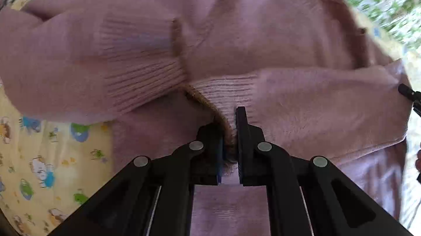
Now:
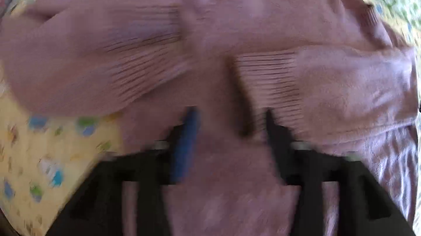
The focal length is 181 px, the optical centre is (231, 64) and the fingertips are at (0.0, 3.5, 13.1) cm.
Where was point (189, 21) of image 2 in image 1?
[188, 35]
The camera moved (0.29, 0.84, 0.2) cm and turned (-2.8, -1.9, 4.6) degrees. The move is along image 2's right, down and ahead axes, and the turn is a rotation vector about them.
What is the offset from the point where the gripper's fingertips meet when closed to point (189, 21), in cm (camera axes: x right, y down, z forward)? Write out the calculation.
Same point in image 1: (188, 35)
Lens distortion: small
Corrected for the turn = (188, 35) rotated by (2.8, 1.9, -4.6) degrees = (191, 29)
Disparity in y = 29 - 21 = 8 px, too small to triangulate
Depth by eye ~ 14.9 cm
Right of the camera ~ -3.6 cm
Down from the camera ~ -3.7 cm
From the fingertips = (right, down, depth) - fingertips = (-3.6, -3.7, 14.9) - (0.0, 3.5, 13.1) = (-3.6, -7.2, 1.8) cm
Is that point where the fingertips would close? no
